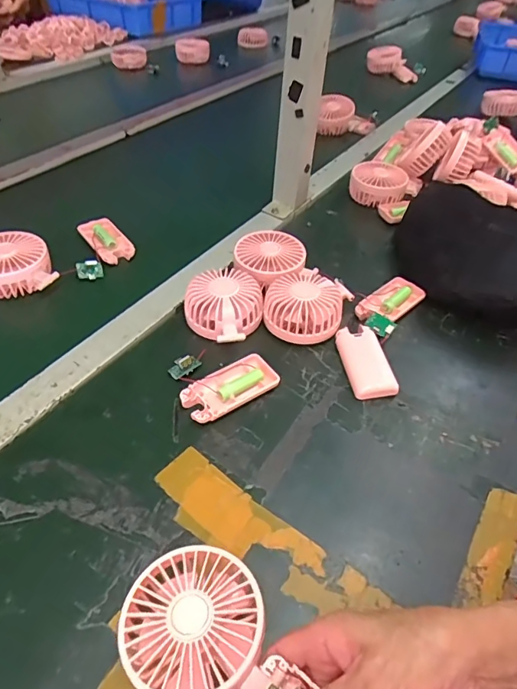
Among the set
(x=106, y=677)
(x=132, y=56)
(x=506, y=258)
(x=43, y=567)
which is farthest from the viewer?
(x=132, y=56)

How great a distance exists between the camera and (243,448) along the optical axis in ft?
1.401

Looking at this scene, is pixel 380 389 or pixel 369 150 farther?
pixel 369 150

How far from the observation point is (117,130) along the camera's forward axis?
0.833 metres

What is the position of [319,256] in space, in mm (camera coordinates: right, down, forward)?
(83, -121, 648)

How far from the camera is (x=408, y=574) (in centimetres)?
35.5

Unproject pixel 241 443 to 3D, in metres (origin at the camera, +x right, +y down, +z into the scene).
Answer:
(-0.016, 0.090, 0.429)

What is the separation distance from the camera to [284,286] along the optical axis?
52.1 cm

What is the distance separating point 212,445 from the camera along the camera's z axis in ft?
1.399

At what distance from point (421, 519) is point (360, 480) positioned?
0.187 ft

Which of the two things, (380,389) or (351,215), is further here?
(351,215)

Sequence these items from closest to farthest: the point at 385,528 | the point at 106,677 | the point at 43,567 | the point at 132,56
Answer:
the point at 106,677
the point at 43,567
the point at 385,528
the point at 132,56

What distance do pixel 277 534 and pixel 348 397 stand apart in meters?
0.159

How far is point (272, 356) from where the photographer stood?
50.1 centimetres

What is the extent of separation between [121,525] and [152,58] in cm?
114.9

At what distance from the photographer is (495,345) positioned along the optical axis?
0.540 m

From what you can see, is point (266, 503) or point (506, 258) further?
point (506, 258)

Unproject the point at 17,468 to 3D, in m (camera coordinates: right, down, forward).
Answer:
(-0.204, 0.105, 0.400)

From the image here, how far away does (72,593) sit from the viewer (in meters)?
0.336

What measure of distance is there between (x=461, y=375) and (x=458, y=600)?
0.768ft

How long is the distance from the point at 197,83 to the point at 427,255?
2.889 feet

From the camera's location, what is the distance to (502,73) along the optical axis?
122.0cm

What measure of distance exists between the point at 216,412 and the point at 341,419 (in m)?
0.120
